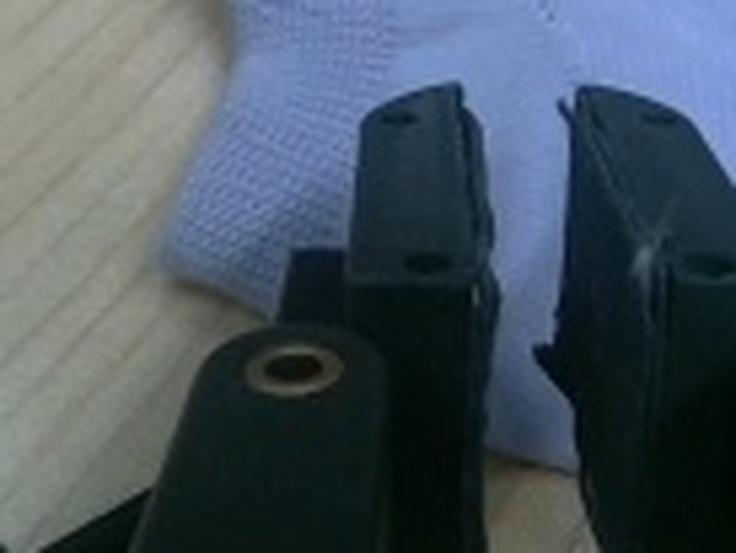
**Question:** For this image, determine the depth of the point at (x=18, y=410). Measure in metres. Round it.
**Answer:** 0.12

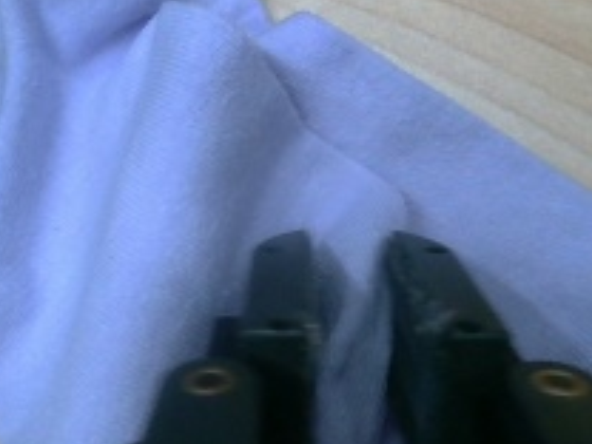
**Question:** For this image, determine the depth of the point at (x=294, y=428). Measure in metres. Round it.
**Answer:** 0.07

